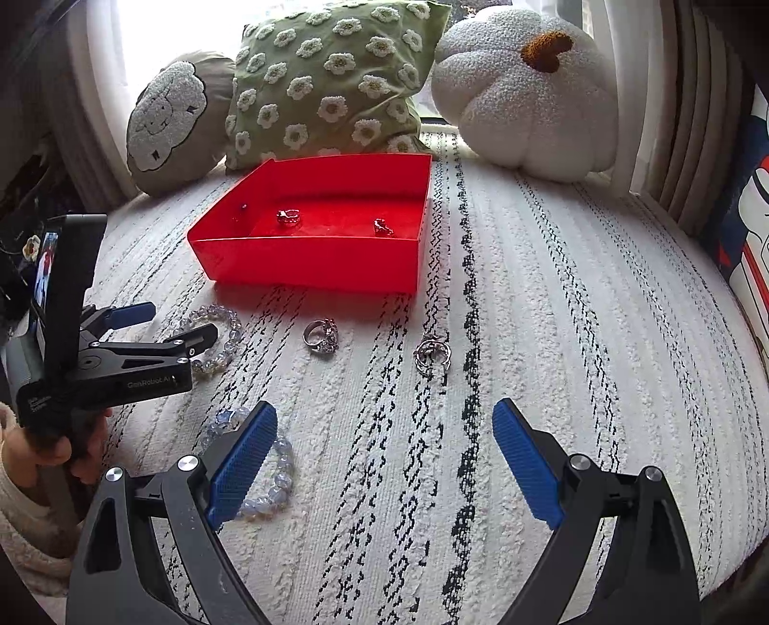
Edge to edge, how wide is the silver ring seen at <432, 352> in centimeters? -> About 2.6cm
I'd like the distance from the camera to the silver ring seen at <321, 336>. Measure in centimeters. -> About 20.6cm
